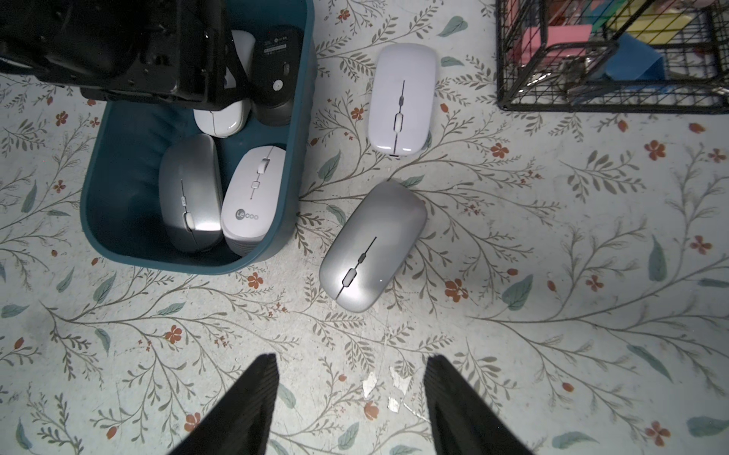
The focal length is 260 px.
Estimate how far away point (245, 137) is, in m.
0.263
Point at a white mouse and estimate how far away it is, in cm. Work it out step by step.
Location: (251, 195)
Endpoints: (236, 253), (267, 145)
Apparent span = √((267 - 236)² + (253 - 145)²) = 112 px
Real span ≈ 9.7 cm
Distance = focal length · real span / apparent span = 260 · 9.7 / 112 = 22.5 cm
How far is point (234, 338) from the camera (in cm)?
23.2
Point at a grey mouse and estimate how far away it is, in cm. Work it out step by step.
Location: (381, 231)
Endpoints: (335, 300), (409, 190)
Apparent span = √((409 - 335)² + (300 - 190)²) = 133 px
Real span ≈ 10.9 cm
Distance = focal length · real span / apparent span = 260 · 10.9 / 133 = 21.3 cm
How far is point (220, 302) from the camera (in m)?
0.239
